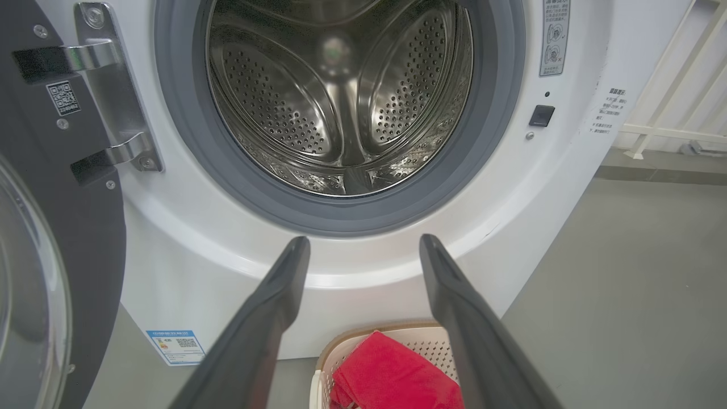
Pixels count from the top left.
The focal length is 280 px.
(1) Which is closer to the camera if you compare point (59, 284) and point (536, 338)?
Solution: Of point (536, 338) and point (59, 284), the one nearer the lens is point (59, 284).
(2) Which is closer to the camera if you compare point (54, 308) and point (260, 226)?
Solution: Of point (260, 226) and point (54, 308), the one nearer the lens is point (54, 308).
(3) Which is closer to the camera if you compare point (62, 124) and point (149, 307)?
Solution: Of point (149, 307) and point (62, 124), the one nearer the lens is point (62, 124).
